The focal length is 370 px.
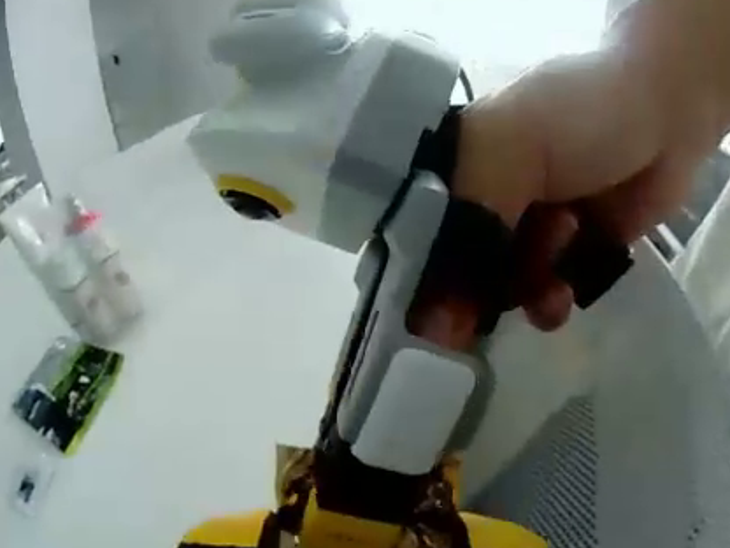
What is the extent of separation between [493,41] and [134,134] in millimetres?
2990

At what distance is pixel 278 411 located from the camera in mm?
265

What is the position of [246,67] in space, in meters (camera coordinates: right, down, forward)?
(-0.031, -0.057, 0.085)

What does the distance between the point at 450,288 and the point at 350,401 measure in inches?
1.36

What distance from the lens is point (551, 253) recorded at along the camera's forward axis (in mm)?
108

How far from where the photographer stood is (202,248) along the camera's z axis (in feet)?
1.498

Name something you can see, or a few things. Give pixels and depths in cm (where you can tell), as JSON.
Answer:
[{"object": "flat green-and-black packet", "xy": [64, 396], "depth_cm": 27.0}, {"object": "round table", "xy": [193, 382], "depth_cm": 28.8}, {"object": "small dark sachet", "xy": [25, 489]}]

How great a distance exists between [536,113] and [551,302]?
61 millimetres

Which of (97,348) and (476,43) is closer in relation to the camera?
(97,348)

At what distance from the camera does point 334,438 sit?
87mm

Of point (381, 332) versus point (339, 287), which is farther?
point (339, 287)

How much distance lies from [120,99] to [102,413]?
350.7cm

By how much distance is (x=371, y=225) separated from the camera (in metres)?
0.103

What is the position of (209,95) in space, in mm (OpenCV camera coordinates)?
(-1185, -1453, 2503)

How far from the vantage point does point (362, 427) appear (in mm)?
78

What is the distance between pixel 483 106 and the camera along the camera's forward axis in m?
0.089

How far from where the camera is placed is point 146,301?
0.380 metres

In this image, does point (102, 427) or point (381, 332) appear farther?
point (102, 427)
